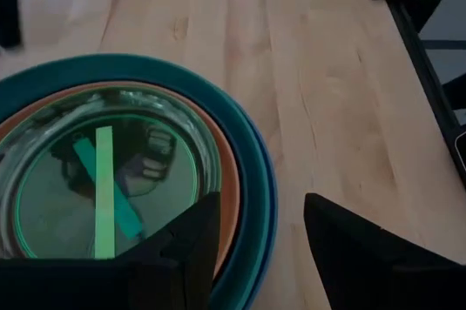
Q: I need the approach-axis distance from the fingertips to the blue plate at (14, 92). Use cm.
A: Roughly 12.7 centimetres ahead of the tips.
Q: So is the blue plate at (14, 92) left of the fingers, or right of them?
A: Hmm, left.
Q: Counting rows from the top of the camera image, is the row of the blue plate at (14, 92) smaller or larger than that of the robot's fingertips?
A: The row number is smaller for the blue plate at (14, 92).
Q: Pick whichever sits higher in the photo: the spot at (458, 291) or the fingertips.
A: In the photo, the fingertips appear higher than the spot at (458, 291).
